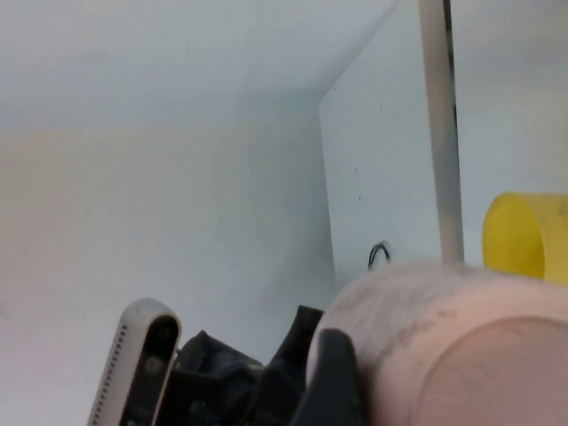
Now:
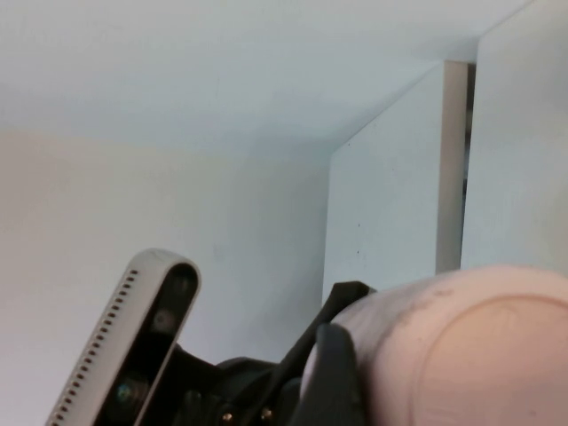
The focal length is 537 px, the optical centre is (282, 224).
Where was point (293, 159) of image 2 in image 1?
[281, 114]
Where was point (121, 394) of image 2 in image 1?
moved
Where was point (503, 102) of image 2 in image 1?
[480, 15]
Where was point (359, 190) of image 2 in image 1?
[352, 134]
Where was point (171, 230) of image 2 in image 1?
[172, 207]
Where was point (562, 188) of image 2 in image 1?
[551, 95]
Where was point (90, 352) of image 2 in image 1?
moved
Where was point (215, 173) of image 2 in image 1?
[205, 142]
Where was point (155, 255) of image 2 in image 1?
moved
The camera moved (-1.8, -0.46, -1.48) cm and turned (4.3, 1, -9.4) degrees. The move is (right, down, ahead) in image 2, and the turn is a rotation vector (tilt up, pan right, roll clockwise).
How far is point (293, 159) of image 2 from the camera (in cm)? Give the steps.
In image 1: (281, 114)
Lens distortion: small
Without the rotation = (281, 114) rotated by (-4.3, -1, 9.4) degrees = (286, 156)
Disparity in x = 286 − 293 = -7 px, too small to triangulate
Depth by eye ≈ 140.4 cm
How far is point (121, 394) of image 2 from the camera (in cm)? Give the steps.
In image 1: it moved, so can't triangulate
Depth by eye ≈ 21.6 cm
